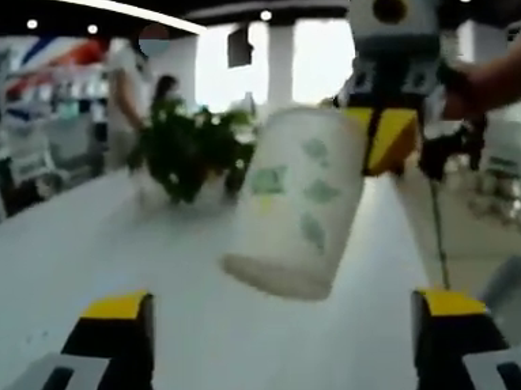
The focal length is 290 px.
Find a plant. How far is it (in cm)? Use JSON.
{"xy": [187, 150], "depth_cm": 66.5}
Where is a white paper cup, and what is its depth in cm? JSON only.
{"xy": [305, 181], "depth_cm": 12.9}
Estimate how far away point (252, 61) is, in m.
2.08
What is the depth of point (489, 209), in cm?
242.8
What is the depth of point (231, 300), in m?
0.44
